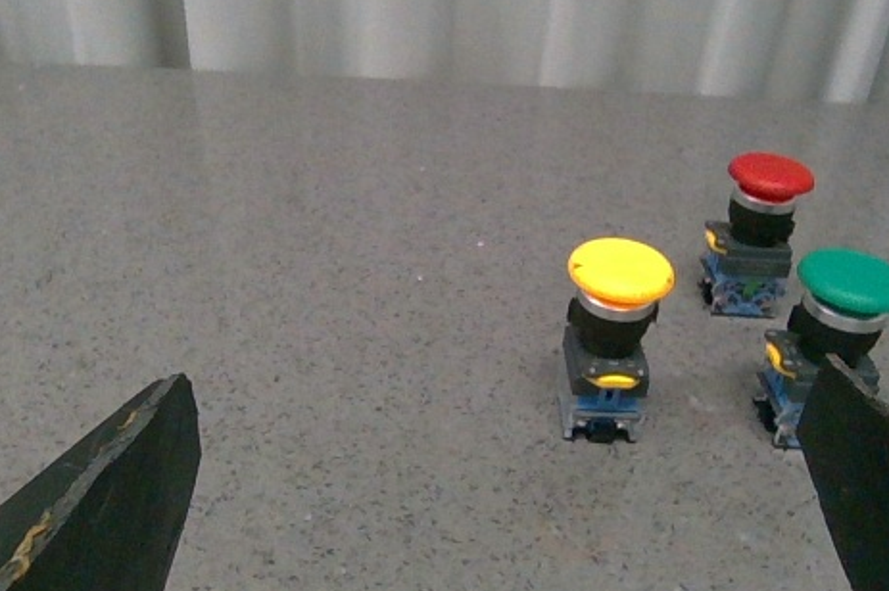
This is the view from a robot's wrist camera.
Listing the yellow cap at (621,273) and the green-capped button at (855,283) by position from left to right, someone accidentally reversed the order. Which ended up last, the green-capped button at (855,283) or the yellow cap at (621,273)?
The yellow cap.

If I exchange the positions of the yellow cap at (621,273) and the green-capped button at (855,283), which way does the yellow cap at (621,273) travel in this photo, left or right?
Right.

